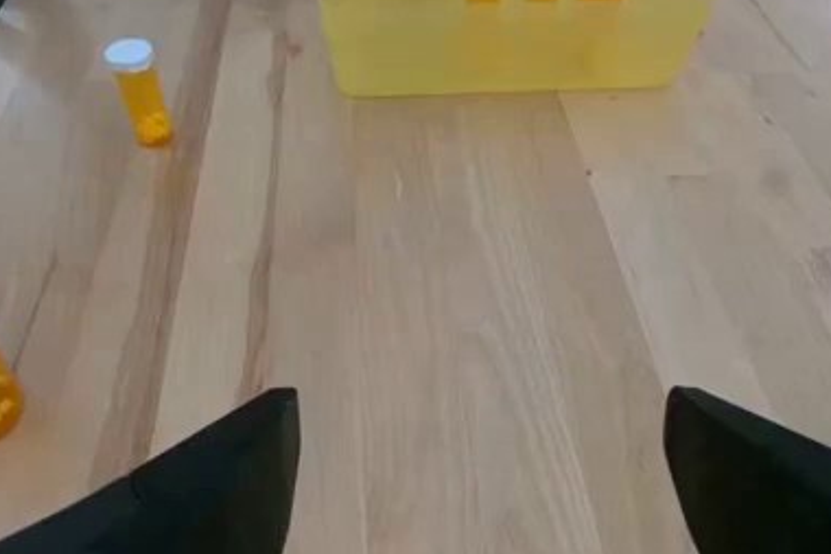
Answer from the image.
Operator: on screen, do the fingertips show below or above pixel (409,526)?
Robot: above
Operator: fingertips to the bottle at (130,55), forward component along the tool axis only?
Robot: 32.7 cm
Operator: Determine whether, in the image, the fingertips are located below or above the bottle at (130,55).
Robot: below
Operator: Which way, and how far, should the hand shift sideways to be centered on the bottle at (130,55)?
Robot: left 17.3 cm
